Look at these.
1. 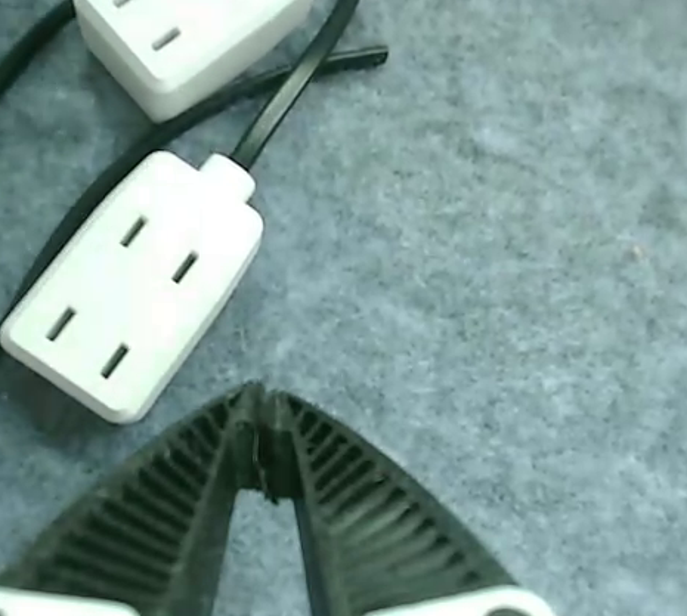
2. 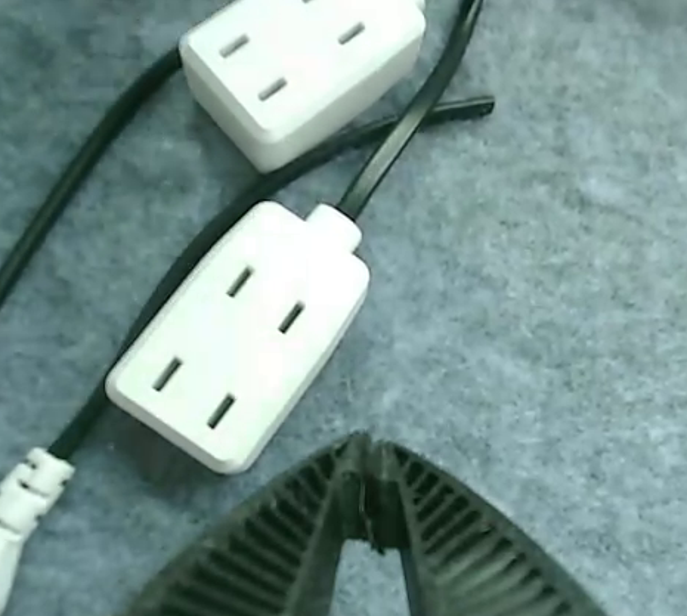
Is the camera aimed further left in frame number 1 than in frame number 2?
no
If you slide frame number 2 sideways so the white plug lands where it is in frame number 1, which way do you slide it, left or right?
left
